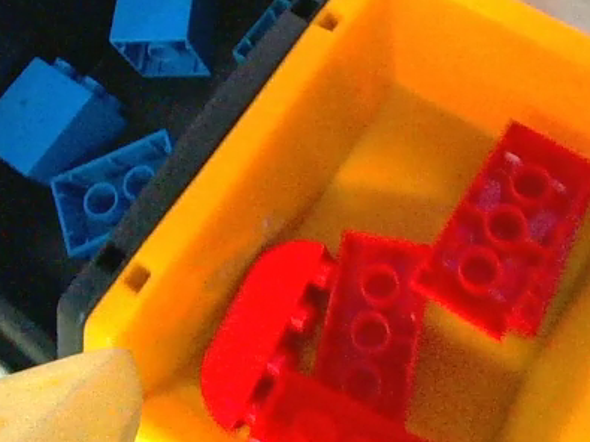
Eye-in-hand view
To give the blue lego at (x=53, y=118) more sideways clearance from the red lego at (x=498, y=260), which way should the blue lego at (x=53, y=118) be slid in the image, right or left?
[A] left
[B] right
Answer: [A] left
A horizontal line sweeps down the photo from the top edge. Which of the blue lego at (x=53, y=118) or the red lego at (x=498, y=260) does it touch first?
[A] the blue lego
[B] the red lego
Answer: [A] the blue lego
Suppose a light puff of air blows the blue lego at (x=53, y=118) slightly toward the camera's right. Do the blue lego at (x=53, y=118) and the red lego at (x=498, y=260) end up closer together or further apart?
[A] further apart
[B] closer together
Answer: [B] closer together
